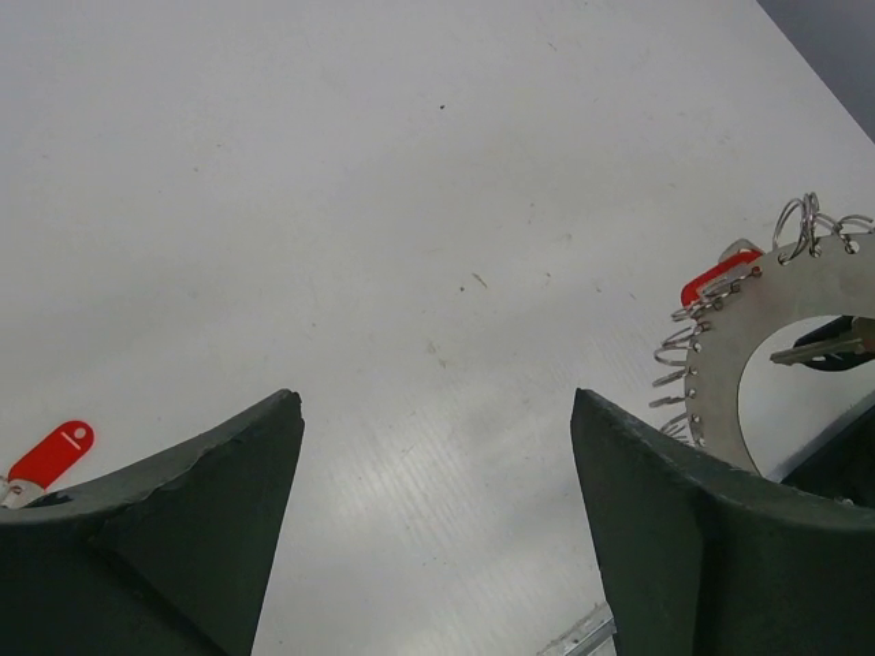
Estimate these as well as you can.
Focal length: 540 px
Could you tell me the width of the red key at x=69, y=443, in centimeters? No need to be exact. 2 centimeters
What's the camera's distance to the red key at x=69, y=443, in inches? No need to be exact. 12 inches
